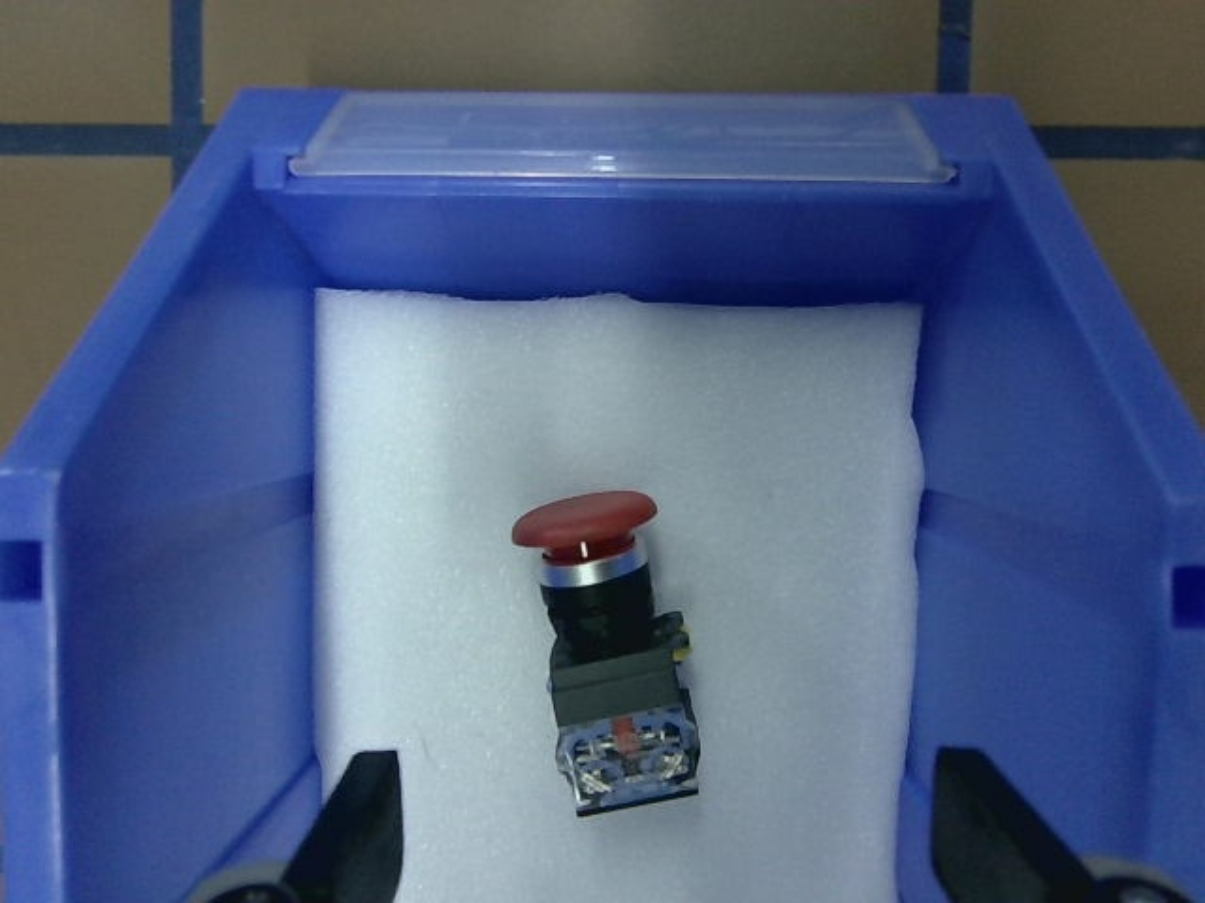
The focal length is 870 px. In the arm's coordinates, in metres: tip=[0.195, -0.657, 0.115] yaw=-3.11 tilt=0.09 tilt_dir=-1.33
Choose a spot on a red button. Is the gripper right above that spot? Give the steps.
Red button: at (584, 527)
Spot straight below the gripper: (663, 678)
Error right in the picture: about -0.019 m
Error up in the picture: about 0.039 m
Picture right, in the arm's axes = (cos(yaw), sin(yaw)) = (cos(-3.11), sin(-3.11)) = (-1.000, -0.032)
Picture up, in the arm's axes = (-sin(yaw), cos(yaw)) = (0.032, -1.000)
Move = error right * picture right + error up * picture up = -0.019 * (-1.000, -0.032) + 0.039 * (0.032, -1.000) = (0.020, -0.038) m
Goal = tip + move = (0.195, -0.657) + (0.020, -0.038) = (0.215, -0.695) m
Distance to move = sqrt(0.020^2 + (-0.038)^2) = 0.043 m
Lined up (within 0.02 m)? 0.043 >= 0.02, so no
